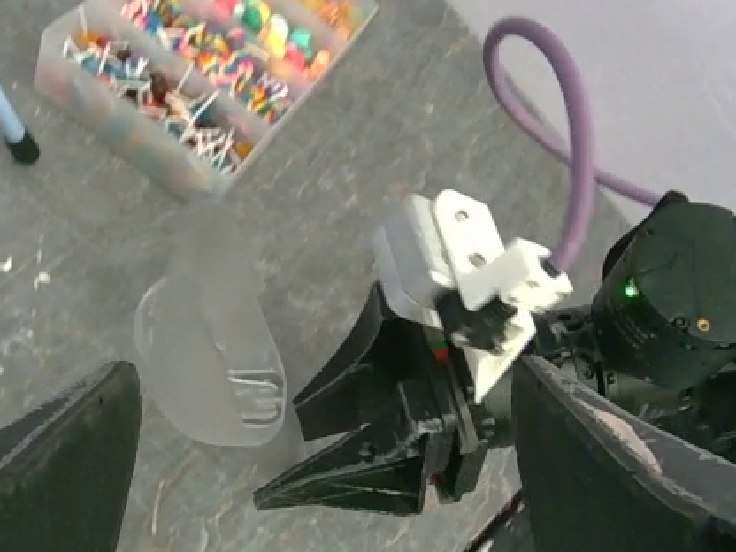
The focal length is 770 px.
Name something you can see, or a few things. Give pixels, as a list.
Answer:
- scoop [213, 356]

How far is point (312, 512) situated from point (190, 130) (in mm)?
298

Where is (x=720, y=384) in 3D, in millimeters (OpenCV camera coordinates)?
(155, 48, 343)

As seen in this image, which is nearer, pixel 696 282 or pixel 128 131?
pixel 696 282

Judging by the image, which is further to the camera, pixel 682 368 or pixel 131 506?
pixel 131 506

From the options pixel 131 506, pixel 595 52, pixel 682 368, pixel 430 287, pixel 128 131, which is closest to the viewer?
pixel 430 287

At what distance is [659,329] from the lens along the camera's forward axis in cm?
27.5

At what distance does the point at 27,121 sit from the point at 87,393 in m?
0.51

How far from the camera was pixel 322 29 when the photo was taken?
2.280 ft

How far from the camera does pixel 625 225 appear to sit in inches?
33.98

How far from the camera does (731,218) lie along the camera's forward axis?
11.25 inches

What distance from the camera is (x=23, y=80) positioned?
1.880 ft

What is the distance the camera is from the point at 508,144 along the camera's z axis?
32.62 inches

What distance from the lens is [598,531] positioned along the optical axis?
0.331 feet

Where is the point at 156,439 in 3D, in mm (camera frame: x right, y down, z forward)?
(-140, 108, 497)

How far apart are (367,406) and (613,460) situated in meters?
0.27

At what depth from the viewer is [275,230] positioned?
0.62 meters

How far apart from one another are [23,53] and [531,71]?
0.55 m
